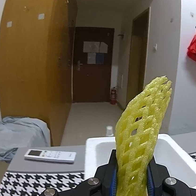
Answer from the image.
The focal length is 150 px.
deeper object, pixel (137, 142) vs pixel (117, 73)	pixel (117, 73)
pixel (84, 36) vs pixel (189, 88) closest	pixel (189, 88)
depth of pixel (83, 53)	3.7 m
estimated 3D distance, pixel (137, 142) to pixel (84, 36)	3.9 m
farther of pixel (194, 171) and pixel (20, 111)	pixel (20, 111)
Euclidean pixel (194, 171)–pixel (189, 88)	1.5 m
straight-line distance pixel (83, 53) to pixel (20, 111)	2.7 m
